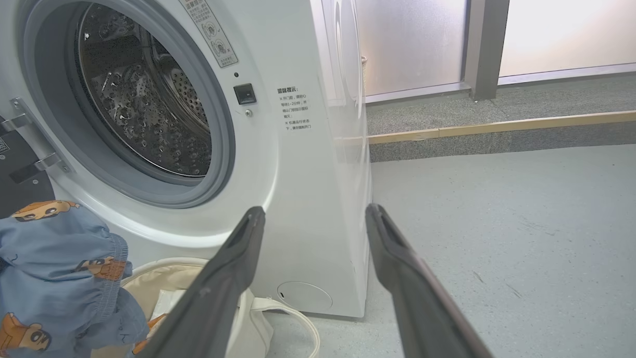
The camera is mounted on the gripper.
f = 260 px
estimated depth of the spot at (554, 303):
477mm
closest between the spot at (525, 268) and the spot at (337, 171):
The spot at (337, 171)
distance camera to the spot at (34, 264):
196mm
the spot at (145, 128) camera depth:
592mm
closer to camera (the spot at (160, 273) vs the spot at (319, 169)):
The spot at (319, 169)
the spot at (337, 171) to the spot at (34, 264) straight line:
290mm
